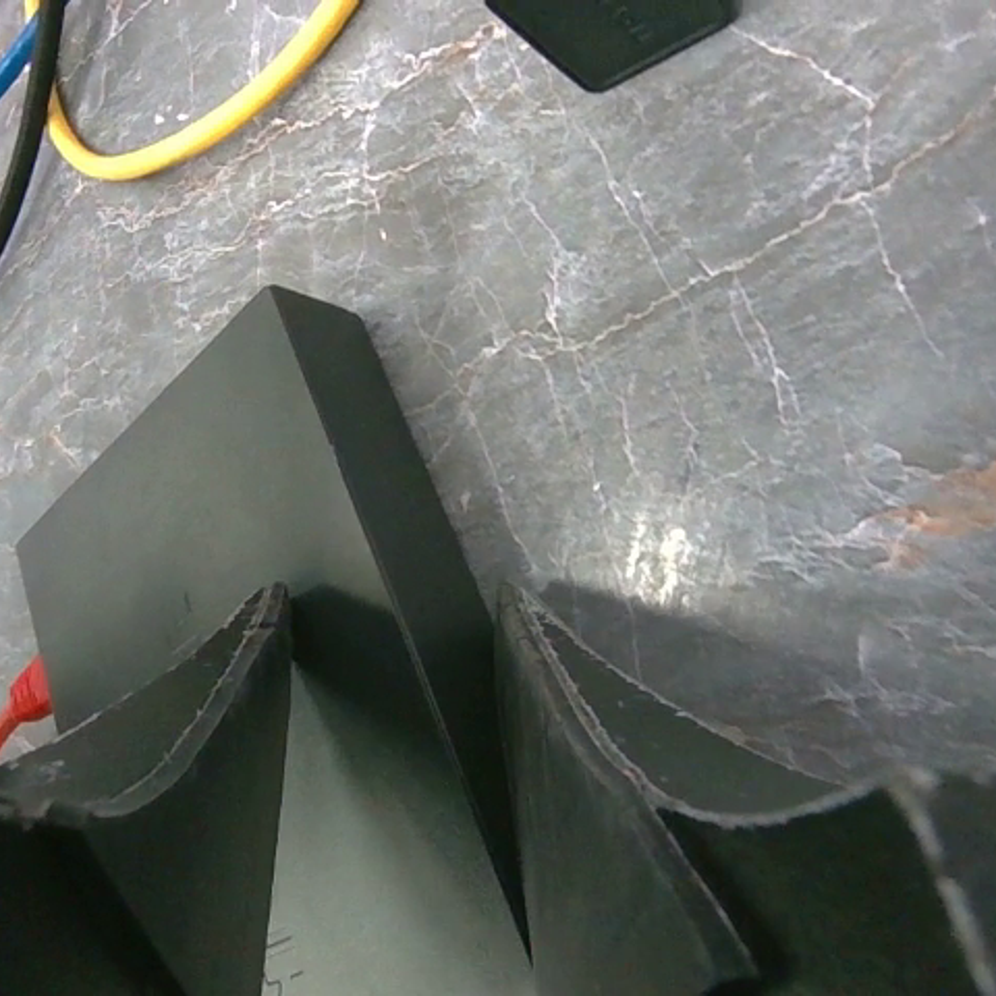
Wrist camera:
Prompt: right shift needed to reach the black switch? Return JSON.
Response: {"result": true}

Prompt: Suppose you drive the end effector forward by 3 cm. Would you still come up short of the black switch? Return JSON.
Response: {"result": true}

